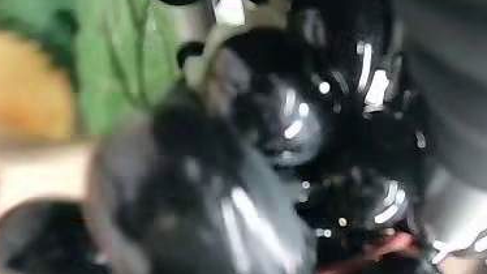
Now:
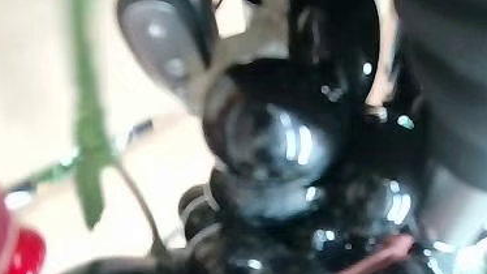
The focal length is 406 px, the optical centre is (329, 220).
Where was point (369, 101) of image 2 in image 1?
moved
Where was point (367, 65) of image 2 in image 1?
moved
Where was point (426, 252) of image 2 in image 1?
on the gripper
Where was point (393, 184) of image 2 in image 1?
moved
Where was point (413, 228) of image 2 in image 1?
on the gripper
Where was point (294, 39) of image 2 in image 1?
on the gripper
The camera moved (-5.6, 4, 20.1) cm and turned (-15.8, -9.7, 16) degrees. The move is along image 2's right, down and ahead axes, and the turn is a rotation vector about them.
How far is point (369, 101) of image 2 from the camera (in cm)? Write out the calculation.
In image 1: it moved, so can't triangulate
Depth ≈ 8.8 cm
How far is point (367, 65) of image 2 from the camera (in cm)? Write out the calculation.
In image 1: it moved, so can't triangulate
Depth ≈ 8.2 cm
